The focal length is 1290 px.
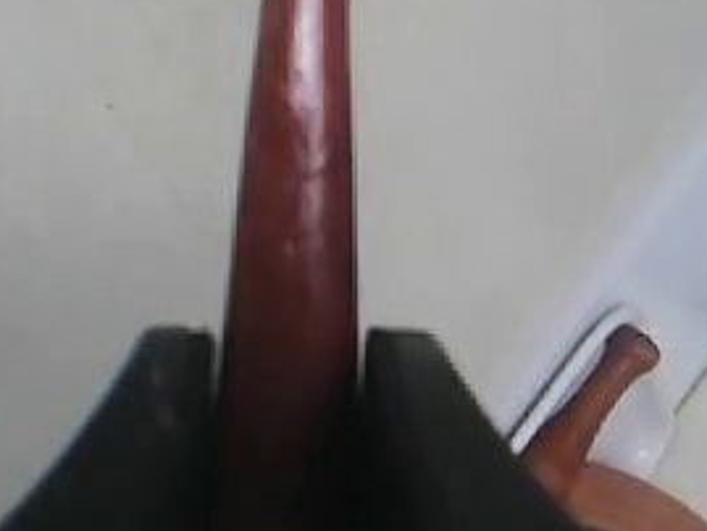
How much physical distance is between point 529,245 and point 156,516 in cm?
43.6

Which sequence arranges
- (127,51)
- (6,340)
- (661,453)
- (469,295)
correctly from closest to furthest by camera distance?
(127,51) < (6,340) < (469,295) < (661,453)

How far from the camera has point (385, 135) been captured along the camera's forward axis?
0.393m

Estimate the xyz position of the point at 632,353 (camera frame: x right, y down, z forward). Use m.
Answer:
(0.118, 0.036, 0.569)

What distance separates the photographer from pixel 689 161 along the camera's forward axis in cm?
58.2

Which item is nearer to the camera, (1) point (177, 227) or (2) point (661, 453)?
(1) point (177, 227)

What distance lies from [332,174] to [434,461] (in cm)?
2.7

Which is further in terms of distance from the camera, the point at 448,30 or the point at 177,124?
the point at 448,30

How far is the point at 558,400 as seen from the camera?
56.5cm

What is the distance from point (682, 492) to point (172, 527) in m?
0.657

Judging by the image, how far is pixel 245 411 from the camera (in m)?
0.107

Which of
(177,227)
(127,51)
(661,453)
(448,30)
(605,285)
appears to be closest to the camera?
(127,51)

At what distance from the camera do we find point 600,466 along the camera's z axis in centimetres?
65.5

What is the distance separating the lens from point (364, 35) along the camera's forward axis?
0.358 meters

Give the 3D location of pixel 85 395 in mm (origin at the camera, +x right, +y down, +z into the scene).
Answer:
(-71, 34, 347)

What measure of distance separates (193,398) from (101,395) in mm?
256

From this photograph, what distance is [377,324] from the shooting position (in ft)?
1.519

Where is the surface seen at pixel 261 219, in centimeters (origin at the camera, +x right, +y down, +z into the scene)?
(-0.8, -0.4, 10.9)

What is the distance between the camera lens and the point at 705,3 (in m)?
0.529

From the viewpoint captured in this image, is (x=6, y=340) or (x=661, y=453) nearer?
(x=6, y=340)

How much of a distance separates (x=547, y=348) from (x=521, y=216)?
0.084m

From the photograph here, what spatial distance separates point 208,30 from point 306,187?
8.18 inches

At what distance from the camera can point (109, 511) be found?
0.087 m
